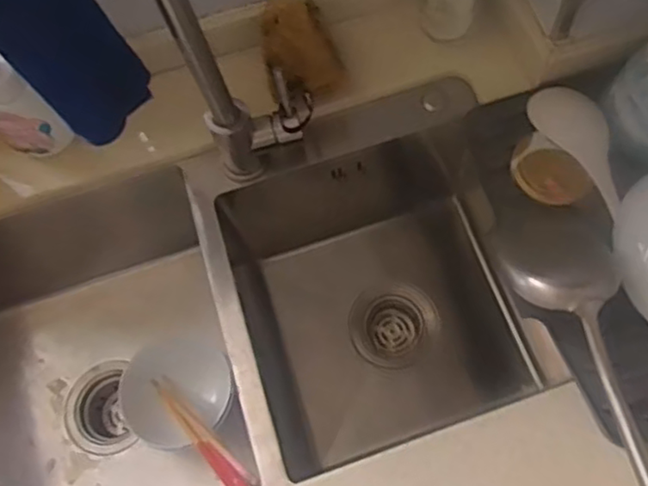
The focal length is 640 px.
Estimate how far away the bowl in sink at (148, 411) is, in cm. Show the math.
Opposite edges: (118, 394), (233, 394)
Actual span: about 13.3 cm
Span in the image = 233 - 118 = 115 px
Depth = focal length * actual span / span in the image = 640 * 13.3 / 115 = 74.0 cm
